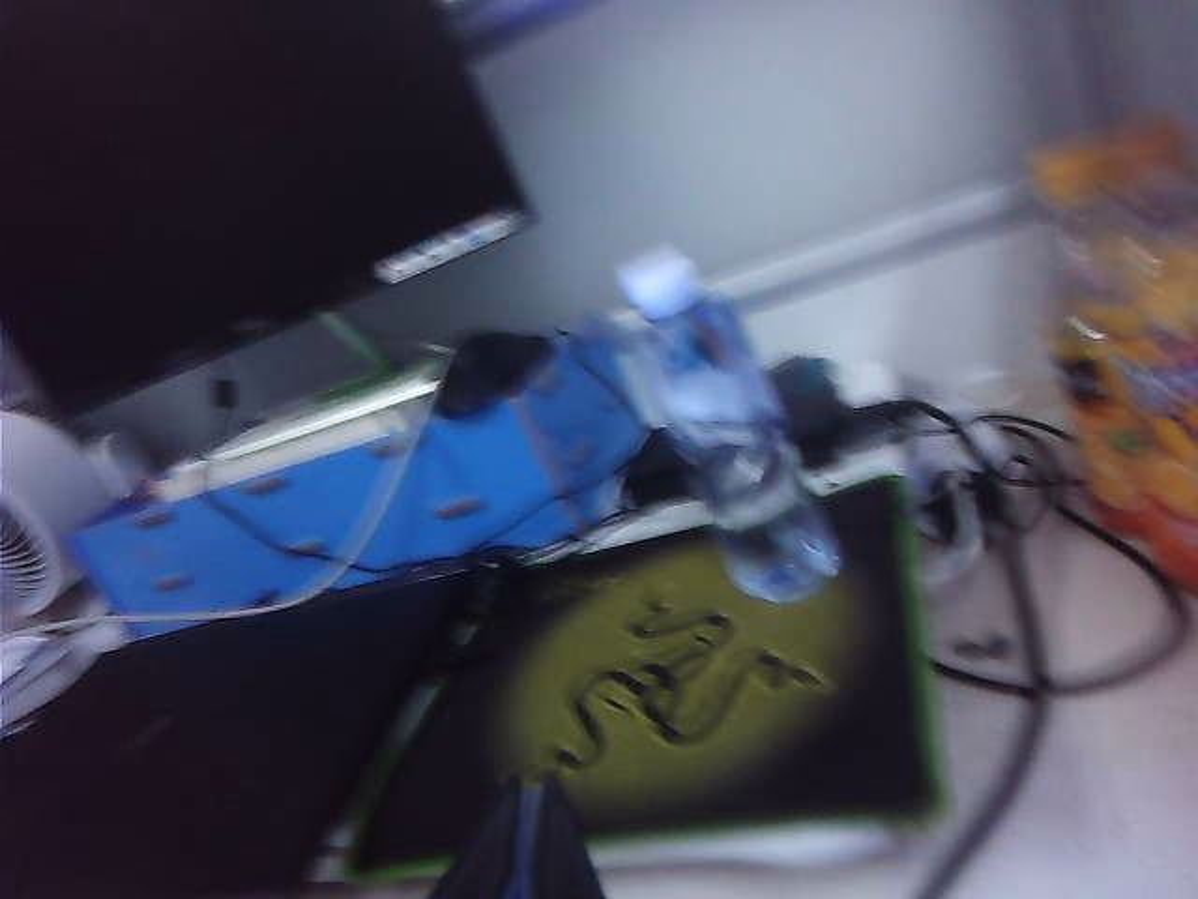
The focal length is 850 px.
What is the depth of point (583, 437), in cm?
65.2
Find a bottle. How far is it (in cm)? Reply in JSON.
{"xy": [730, 431], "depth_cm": 41.4}
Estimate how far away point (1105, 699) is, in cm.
39.1
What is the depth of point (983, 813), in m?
0.365
